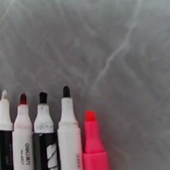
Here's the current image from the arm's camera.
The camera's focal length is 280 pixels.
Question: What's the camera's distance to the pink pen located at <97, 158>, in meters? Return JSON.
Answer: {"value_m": 0.163}

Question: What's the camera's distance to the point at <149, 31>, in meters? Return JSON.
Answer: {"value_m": 0.175}

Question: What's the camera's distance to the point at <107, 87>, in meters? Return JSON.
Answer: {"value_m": 0.177}

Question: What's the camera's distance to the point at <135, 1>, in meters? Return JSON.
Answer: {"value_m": 0.180}

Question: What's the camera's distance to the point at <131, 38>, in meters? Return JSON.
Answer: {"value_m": 0.177}

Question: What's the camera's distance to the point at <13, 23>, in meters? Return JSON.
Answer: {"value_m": 0.200}

